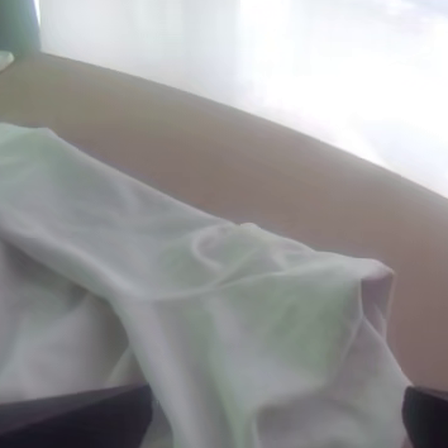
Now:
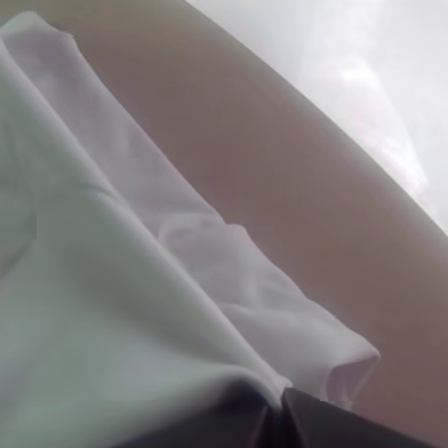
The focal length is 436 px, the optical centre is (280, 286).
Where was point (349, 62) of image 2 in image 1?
[285, 79]
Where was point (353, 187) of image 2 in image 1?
[328, 172]
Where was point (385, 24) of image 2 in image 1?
[303, 35]
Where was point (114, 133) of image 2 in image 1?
[120, 192]
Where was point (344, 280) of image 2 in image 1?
[348, 241]
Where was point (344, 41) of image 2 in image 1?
[274, 62]
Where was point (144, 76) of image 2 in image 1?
[125, 142]
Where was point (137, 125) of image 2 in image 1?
[136, 180]
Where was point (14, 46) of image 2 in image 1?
[1, 151]
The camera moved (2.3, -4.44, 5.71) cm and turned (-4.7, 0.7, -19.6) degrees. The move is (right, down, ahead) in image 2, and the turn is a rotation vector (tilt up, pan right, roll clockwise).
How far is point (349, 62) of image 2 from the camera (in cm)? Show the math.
Match in image 1: (285, 79)
Lens distortion: too large to triangulate
Estimated depth ≈ 60.4 cm
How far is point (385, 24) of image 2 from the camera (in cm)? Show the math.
Match in image 1: (303, 35)
Lens distortion: too large to triangulate
Estimated depth ≈ 52.8 cm
